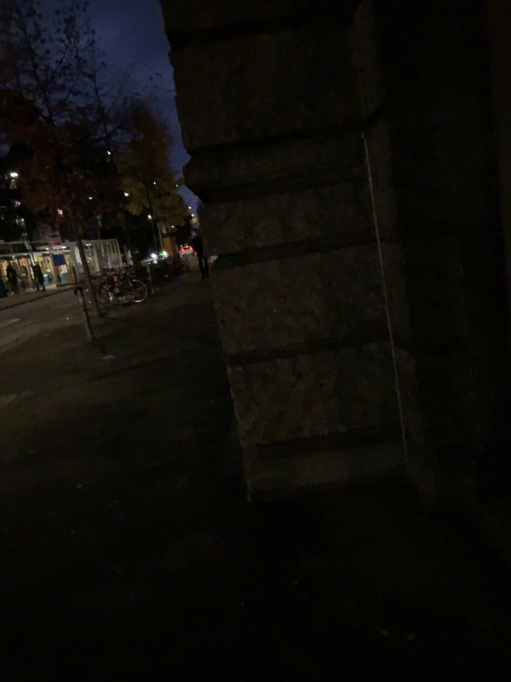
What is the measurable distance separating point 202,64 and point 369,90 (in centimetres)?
79

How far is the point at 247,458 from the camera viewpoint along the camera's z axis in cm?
303

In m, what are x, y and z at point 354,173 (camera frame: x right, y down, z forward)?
(0.48, -0.77, 2.73)

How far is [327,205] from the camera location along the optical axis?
276cm

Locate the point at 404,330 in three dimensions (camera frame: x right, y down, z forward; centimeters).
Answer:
(68, -1, 258)

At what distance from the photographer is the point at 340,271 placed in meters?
2.83

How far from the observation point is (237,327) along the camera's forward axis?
2854mm

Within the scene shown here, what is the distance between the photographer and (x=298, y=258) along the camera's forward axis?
9.20 feet

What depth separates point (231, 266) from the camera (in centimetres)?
280

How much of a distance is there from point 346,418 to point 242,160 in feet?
4.61

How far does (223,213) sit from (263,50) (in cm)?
76

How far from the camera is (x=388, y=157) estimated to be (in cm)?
234

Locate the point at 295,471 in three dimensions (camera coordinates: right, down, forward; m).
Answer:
(0.22, 0.73, 3.03)

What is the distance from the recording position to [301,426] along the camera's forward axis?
2.98 m

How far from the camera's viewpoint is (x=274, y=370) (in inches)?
115
